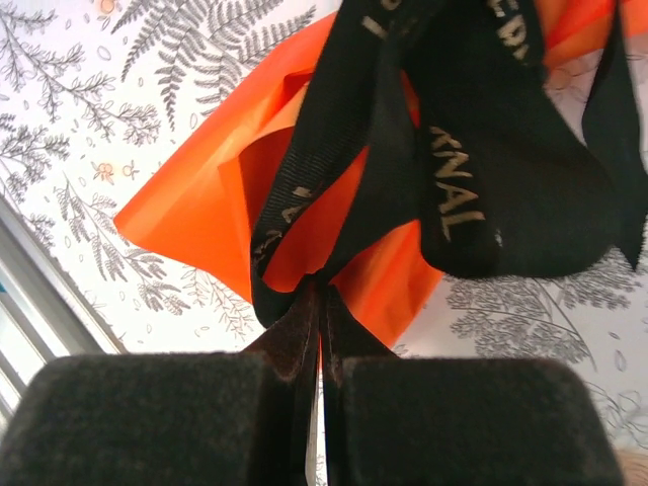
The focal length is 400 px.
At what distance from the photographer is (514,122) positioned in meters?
0.114

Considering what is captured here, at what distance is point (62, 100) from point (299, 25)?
148mm

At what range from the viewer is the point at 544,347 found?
0.589 ft

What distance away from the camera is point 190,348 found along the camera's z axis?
0.715ft

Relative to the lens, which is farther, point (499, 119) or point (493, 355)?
point (493, 355)

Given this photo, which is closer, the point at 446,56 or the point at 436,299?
the point at 446,56

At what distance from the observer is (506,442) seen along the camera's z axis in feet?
0.099

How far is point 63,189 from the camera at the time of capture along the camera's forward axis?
9.19 inches

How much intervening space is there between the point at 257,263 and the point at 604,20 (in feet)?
0.542

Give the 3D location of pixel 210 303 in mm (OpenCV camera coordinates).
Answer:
(-63, 33, 215)

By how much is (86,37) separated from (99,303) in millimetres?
154

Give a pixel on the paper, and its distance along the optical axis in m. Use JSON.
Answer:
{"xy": [204, 203], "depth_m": 0.137}

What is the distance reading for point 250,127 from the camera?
121 millimetres

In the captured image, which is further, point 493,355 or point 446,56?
point 493,355

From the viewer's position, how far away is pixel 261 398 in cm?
3.6

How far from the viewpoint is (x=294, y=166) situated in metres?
0.109

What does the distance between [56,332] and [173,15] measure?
0.644ft

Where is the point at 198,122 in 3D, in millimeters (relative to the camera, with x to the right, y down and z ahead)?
(-68, -64, 213)
